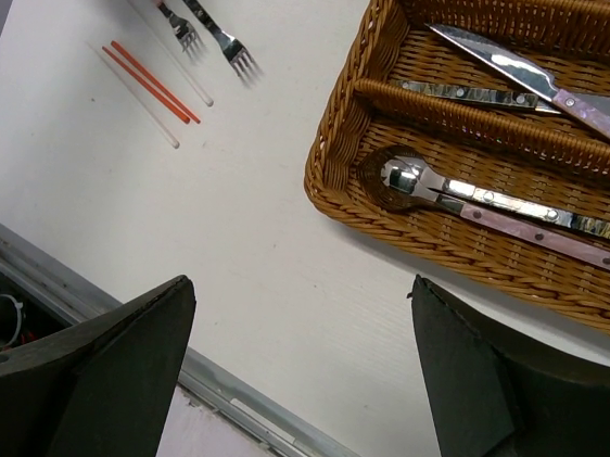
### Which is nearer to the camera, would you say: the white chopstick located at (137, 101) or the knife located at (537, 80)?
The knife.

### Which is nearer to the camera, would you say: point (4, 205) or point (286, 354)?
Point (286, 354).

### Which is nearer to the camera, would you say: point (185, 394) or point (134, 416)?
Point (134, 416).

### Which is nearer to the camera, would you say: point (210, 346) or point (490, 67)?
Point (490, 67).

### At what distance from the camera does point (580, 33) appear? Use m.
0.292 m.

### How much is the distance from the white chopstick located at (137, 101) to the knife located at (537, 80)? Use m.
0.437 m.

